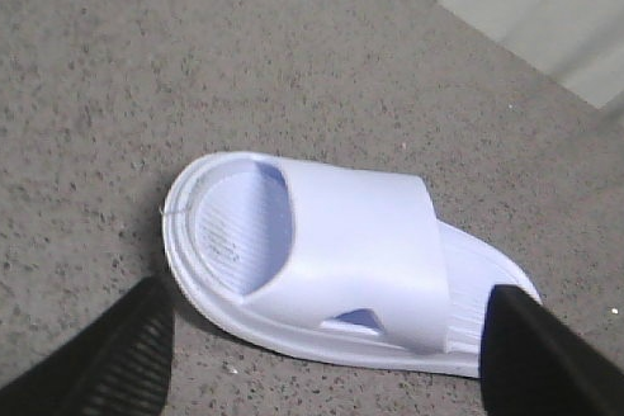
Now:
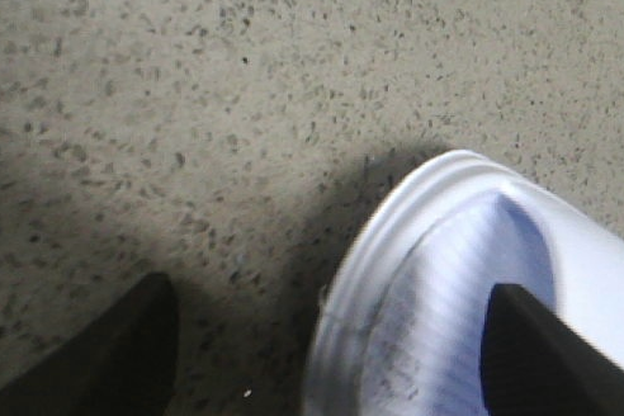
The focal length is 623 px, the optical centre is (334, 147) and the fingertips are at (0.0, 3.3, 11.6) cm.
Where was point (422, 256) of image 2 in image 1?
[220, 194]
